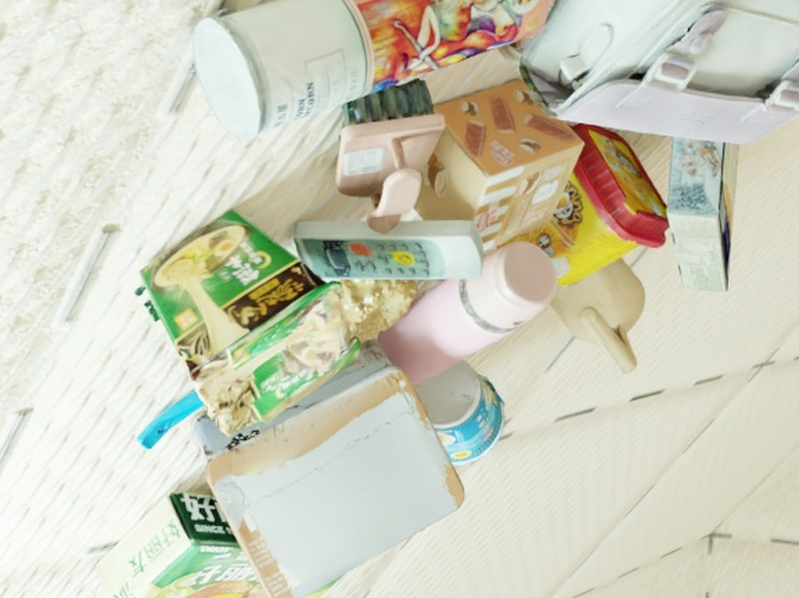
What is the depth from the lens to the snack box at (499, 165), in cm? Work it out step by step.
Opposite edges: (498, 84), (498, 247)
Actual span across the view ≈ 12.2 cm
Span in pixels = 247 − 84 = 163 px
Focal length ≈ 1270 px
Depth = focal length × actual span / span in pixels = 1270 × 12.2 / 163 = 95.1 cm
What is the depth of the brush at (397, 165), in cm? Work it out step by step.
Opposite edges: (423, 81), (370, 227)
Actual span across the view ≈ 10.2 cm
Span in pixels = √((423 − 370)² + (227 − 81)²) = 155 px
Depth = focal length × actual span / span in pixels = 1270 × 10.2 / 155 = 83.6 cm
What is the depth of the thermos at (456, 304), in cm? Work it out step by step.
Opposite edges: (388, 360), (551, 262)
Actual span across the view ≈ 15.7 cm
Span in pixels = √((551 − 388)² + (360 − 262)²) = 190 px
Depth = focal length × actual span / span in pixels = 1270 × 15.7 / 190 = 104.9 cm
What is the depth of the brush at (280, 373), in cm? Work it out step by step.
Opposite edges: (146, 447), (398, 280)
Actual span across the view ≈ 24.3 cm
Span in pixels = √((398 − 146)² + (447 − 280)²) = 302 px
Depth = focal length × actual span / span in pixels = 1270 × 24.3 / 302 = 102.2 cm
